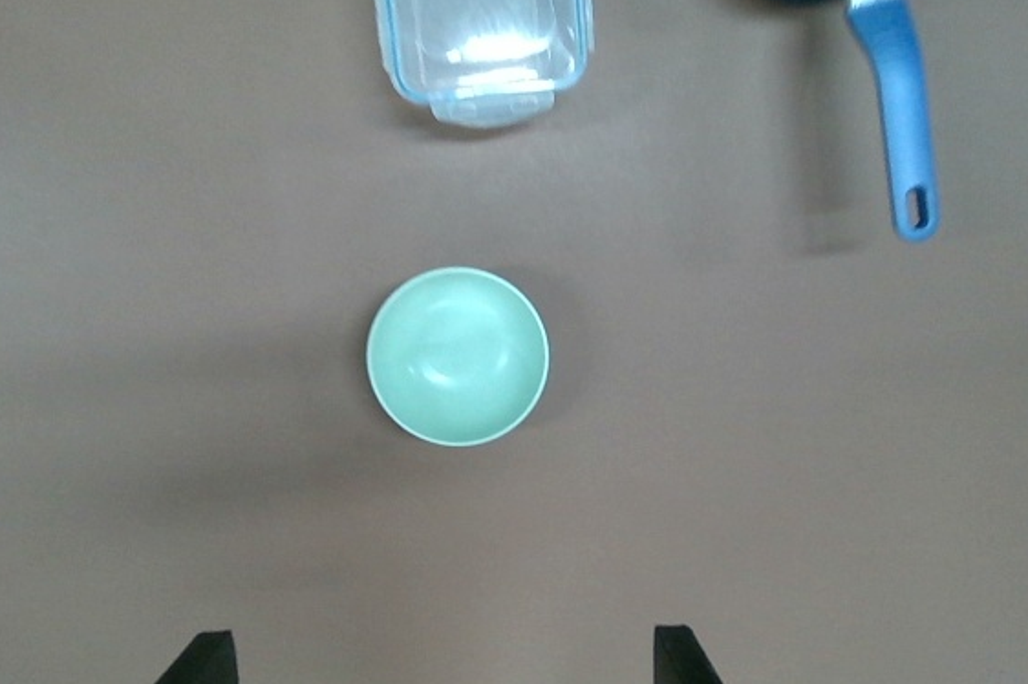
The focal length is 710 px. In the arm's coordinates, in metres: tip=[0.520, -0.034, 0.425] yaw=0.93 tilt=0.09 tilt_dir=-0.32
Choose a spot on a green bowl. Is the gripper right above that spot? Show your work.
Green bowl: pixel (458, 344)
Spot straight below the gripper: (459, 357)
Gap right in the image ~ -0.001 m
Gap up in the image ~ 0.010 m
Image right, in the arm's axes = (cos(yaw), sin(yaw)) = (cos(0.93), sin(0.93)) = (0.598, 0.802)
Image up, in the arm's axes = (-sin(yaw), cos(yaw)) = (-0.802, 0.598)
Move = gap right * image right + gap up * image up = -0.001 * (0.598, 0.802) + 0.010 * (-0.802, 0.598) = (-0.009, 0.005) m
New position = tip + move = (0.520, -0.034) + (-0.009, 0.005) = (0.511, -0.029) m
Distance to move = sqrt((-0.009)**2 + 0.005**2) = 0.010 m
Lined up (within 0.02 m)? 0.010 < 0.02, so yes
